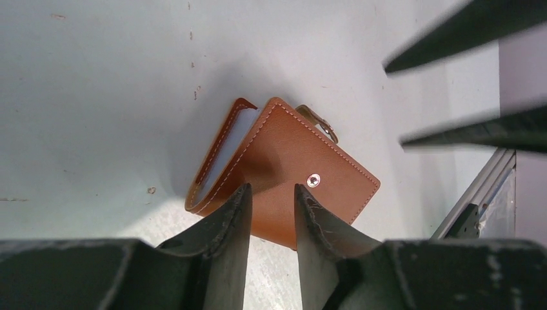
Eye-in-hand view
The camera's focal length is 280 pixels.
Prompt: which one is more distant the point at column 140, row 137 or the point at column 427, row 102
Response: The point at column 427, row 102

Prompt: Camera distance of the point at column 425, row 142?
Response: 0.114 m

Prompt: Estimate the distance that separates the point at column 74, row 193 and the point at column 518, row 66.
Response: 0.642 m

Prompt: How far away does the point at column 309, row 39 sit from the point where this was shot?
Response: 0.197 m

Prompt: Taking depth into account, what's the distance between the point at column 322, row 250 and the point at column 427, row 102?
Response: 0.306 m

